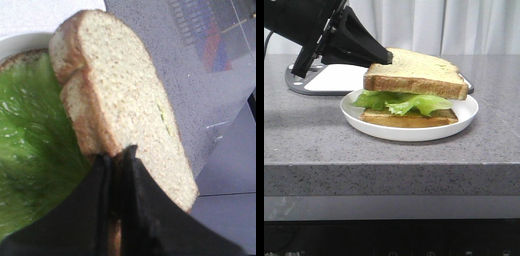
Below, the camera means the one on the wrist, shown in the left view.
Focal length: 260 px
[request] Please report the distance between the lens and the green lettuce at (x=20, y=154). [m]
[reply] 0.132
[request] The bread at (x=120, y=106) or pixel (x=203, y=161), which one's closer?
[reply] bread at (x=120, y=106)
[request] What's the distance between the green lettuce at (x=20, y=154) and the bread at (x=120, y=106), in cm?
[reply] 5.6
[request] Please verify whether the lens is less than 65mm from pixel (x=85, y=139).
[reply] no
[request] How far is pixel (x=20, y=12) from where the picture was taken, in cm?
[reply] 18.5
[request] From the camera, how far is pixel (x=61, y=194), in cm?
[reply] 14.5
